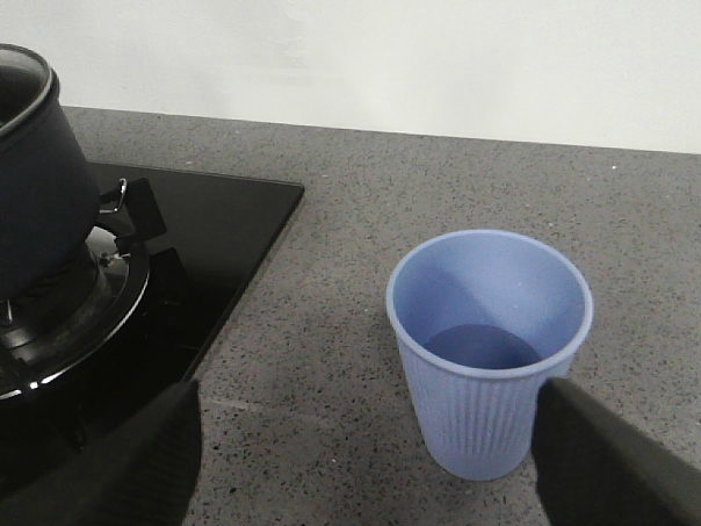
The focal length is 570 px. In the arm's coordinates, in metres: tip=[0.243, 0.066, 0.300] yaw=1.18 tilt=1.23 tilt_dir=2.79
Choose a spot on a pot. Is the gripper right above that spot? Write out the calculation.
Pot: pixel (50, 203)
Where the gripper would land: below the picture
Offset right in the picture ~ -0.185 m
Offset up in the picture ~ 0.201 m
Picture right, in the arm's axes = (cos(yaw), sin(yaw)) = (cos(1.18), sin(1.18)) = (0.381, 0.925)
Picture up, in the arm's axes = (-sin(yaw), cos(yaw)) = (-0.925, 0.381)
Move = offset right * picture right + offset up * picture up = -0.185 * (0.381, 0.925) + 0.201 * (-0.925, 0.381) = (-0.256, -0.095) m
New position = tip + move = (0.243, 0.066) + (-0.256, -0.095) = (-0.013, -0.029) m
Distance to move = sqrt((-0.256)**2 + (-0.095)**2) = 0.273 m
Lined up (within 0.02 m)? 0.273 >= 0.02, so no
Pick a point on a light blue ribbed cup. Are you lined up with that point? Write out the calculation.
Light blue ribbed cup: pixel (485, 279)
Where the gripper would land: below the picture
Offset right in the picture ~ 0.044 m
Offset up in the picture ~ 0.138 m
Picture right, in the arm's axes = (cos(yaw), sin(yaw)) = (cos(1.18), sin(1.18)) = (0.381, 0.925)
Picture up, in the arm's axes = (-sin(yaw), cos(yaw)) = (-0.925, 0.381)
Move = offset right * picture right + offset up * picture up = 0.044 * (0.381, 0.925) + 0.138 * (-0.925, 0.381) = (-0.111, 0.093) m
New position = tip + move = (0.243, 0.066) + (-0.111, 0.093) = (0.132, 0.159) m
Distance to move = sqrt((-0.111)**2 + 0.093**2) = 0.145 m
Lined up (within 0.02 m)? 0.145 >= 0.02, so no
